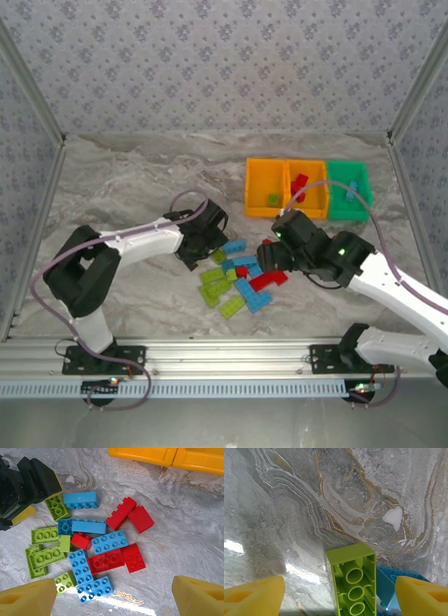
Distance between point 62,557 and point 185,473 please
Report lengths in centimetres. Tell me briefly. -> Looks like 29.5 cm.
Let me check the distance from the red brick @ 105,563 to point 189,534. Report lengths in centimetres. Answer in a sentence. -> It's about 16.5 cm.
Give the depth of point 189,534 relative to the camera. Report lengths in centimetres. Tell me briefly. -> Estimated at 25.4 cm.
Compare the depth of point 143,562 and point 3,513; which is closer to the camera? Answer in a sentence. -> Point 3,513 is closer.
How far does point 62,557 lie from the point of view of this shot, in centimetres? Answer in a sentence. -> The camera is 27.2 cm from point 62,557.
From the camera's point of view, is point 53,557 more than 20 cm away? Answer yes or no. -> Yes.
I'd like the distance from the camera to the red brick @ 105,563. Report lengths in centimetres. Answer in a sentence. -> It's about 25.1 cm away.
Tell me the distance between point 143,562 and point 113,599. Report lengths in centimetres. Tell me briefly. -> About 9.3 cm apart.
